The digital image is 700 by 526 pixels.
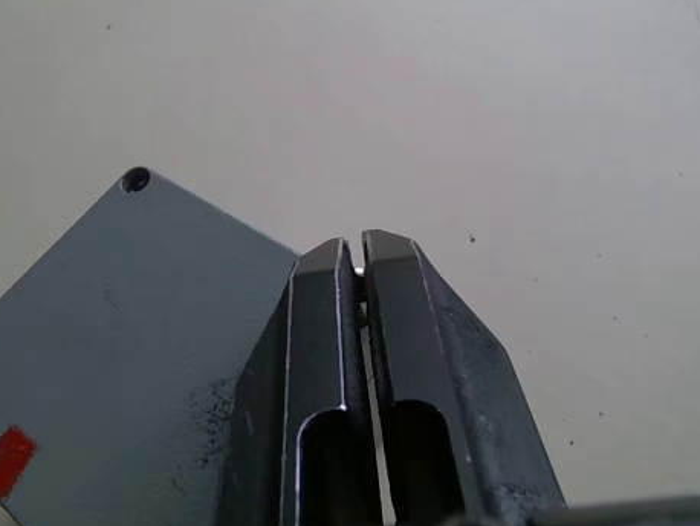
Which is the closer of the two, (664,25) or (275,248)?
(275,248)

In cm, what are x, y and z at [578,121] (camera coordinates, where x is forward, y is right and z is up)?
(20.4, 7.8, 4.9)

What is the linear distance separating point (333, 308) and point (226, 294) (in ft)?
0.151

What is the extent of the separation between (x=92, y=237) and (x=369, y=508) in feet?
0.310

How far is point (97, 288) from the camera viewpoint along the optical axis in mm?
123

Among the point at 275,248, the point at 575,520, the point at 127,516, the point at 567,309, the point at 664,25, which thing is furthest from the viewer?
the point at 664,25

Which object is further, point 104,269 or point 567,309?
point 567,309

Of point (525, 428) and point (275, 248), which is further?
point (275, 248)

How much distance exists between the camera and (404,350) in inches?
2.71

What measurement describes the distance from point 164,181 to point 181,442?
2.42 inches

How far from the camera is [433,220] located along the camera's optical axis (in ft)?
0.622

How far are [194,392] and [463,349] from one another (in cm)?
5.9

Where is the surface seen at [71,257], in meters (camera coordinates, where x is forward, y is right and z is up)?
(0.128, -0.062, 0.001)

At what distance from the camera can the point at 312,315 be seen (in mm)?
77

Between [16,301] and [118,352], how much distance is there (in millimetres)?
31

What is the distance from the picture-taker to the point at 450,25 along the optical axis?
238mm

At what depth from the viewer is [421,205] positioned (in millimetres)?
193

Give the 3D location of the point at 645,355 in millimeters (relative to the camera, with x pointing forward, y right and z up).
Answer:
(160, 78, -24)

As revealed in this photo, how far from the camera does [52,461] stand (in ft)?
0.350

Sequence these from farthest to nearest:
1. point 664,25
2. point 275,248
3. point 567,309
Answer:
point 664,25 > point 567,309 > point 275,248

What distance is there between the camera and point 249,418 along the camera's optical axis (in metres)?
0.064

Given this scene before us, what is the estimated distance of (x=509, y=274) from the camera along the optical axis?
177mm
